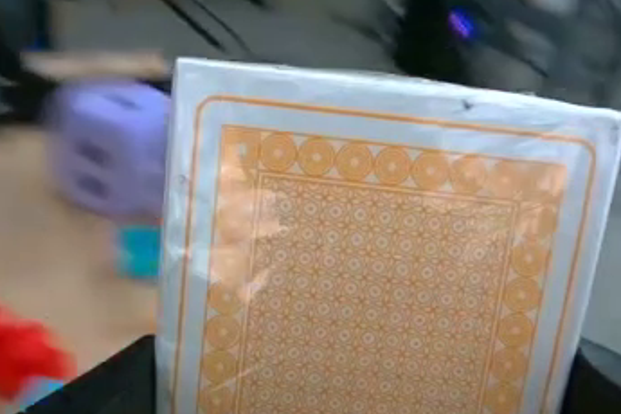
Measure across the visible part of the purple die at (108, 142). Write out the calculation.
Actual size ≈ 10.3 cm
Endpoints: (104, 215), (113, 83)
Size in the image = √((113 - 104)² + (215 - 83)²) = 132 px
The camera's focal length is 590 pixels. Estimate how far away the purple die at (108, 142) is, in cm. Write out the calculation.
Depth = focal length · actual size / size in the image = 590 · 10.3 / 132 = 46.0 cm
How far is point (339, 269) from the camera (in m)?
0.085
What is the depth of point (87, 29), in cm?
300.0
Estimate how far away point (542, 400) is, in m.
0.088
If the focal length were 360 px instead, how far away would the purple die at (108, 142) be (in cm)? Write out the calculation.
Depth = focal length · actual size / size in the image = 360 · 10.3 / 132 = 28.1 cm
